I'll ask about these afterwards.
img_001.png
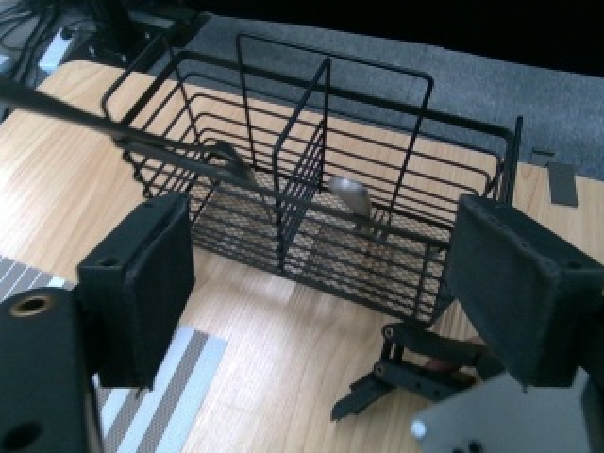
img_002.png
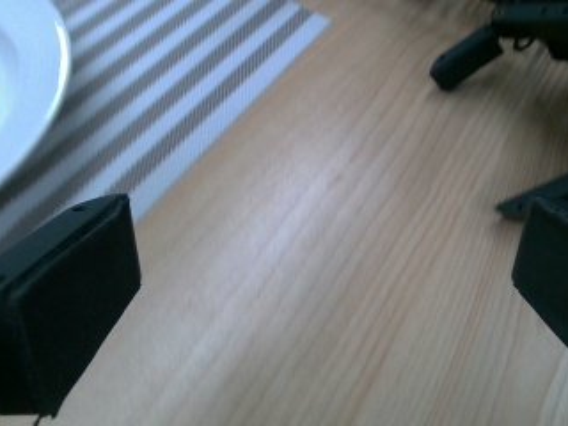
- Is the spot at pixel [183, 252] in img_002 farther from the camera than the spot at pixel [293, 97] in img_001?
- No
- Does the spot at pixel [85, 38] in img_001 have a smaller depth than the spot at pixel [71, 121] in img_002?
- No
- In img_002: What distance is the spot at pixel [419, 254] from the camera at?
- 19.4 cm
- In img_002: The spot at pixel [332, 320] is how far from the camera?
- 17.9 cm
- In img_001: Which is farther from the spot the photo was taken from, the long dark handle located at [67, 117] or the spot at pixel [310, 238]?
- The spot at pixel [310, 238]
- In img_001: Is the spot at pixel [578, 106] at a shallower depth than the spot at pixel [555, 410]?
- No
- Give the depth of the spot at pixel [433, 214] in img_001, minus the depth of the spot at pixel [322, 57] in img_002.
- 7.5 cm
